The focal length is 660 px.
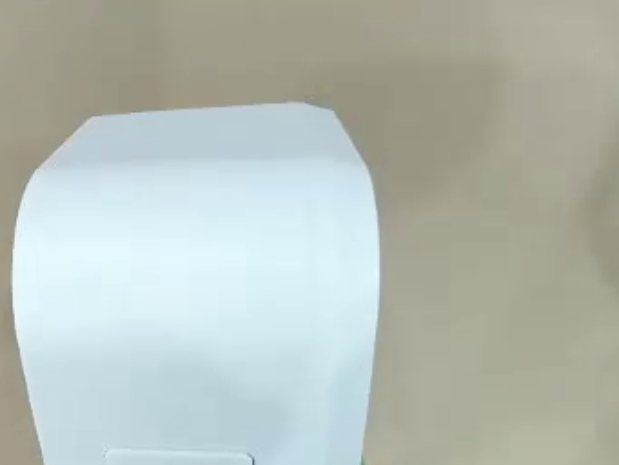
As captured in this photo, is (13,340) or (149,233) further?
(13,340)

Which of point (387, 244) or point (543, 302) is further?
point (543, 302)

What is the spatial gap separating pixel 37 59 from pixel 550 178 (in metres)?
0.174

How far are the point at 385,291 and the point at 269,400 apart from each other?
0.149 meters

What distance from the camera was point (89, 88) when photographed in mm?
179

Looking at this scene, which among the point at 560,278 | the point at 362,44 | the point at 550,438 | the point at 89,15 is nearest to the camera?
the point at 89,15

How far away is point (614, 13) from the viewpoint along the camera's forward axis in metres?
0.206

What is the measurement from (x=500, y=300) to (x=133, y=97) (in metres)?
0.150

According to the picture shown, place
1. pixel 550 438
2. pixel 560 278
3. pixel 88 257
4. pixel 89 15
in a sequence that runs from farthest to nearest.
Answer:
pixel 550 438
pixel 560 278
pixel 89 15
pixel 88 257

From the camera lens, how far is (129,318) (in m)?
0.077

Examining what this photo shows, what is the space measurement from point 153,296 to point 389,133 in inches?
5.58

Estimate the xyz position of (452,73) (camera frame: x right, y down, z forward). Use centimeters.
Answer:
(4.6, -5.0, 20.2)

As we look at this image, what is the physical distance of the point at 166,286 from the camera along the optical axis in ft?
0.251

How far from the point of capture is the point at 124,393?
0.080m

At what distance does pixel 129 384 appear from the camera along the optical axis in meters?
0.080

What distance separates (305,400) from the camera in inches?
3.28

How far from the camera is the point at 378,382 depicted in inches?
9.54

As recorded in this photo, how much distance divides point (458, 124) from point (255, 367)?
0.149 meters

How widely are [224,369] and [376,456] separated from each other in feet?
0.642

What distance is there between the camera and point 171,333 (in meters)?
0.078

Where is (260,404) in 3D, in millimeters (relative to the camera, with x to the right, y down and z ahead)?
(-6, 22, 83)

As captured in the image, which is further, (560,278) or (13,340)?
(560,278)

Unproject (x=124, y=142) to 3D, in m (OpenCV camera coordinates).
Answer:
(-0.026, -0.013, 0.089)
